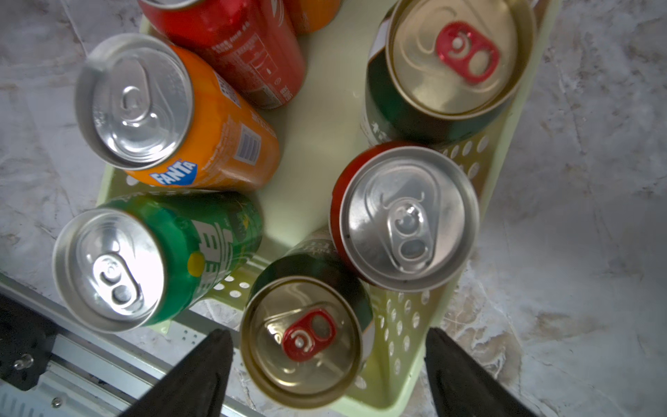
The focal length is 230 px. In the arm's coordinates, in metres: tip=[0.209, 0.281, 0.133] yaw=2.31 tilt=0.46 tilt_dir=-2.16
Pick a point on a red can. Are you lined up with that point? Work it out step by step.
Red can: at (408, 216)
Going straight down, the gripper lands at: (331, 335)
Offset right in the picture: about 0.030 m
Offset up in the picture: about 0.048 m
Picture right, in the arm's axes = (cos(yaw), sin(yaw)) = (cos(2.31), sin(2.31)) = (-0.674, 0.739)
Picture up, in the arm's axes = (-sin(yaw), cos(yaw)) = (-0.739, -0.674)
Move = offset right * picture right + offset up * picture up = 0.030 * (-0.674, 0.739) + 0.048 * (-0.739, -0.674) = (-0.056, -0.010) m
New position = tip + move = (0.209, 0.281) + (-0.056, -0.010) = (0.153, 0.271) m
Length of the move = sqrt((-0.056)^2 + (-0.010)^2) = 0.057 m
Lined up (within 0.02 m)? 0.057 >= 0.02, so no
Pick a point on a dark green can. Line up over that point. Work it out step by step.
Dark green can: at (303, 339)
Going straight down, the gripper lands at: (331, 335)
Offset right in the picture: about -0.013 m
Offset up in the picture: about -0.002 m
Picture right, in the arm's axes = (cos(yaw), sin(yaw)) = (cos(2.31), sin(2.31)) = (-0.674, 0.739)
Picture up, in the arm's axes = (-sin(yaw), cos(yaw)) = (-0.739, -0.674)
Move = offset right * picture right + offset up * picture up = -0.013 * (-0.674, 0.739) + (-0.002) * (-0.739, -0.674) = (0.010, -0.008) m
New position = tip + move = (0.209, 0.281) + (0.010, -0.008) = (0.219, 0.273) m
Length of the move = sqrt(0.010^2 + (-0.008)^2) = 0.013 m
Lined up to begin with (within 0.02 m)? 0.013 < 0.02, so yes
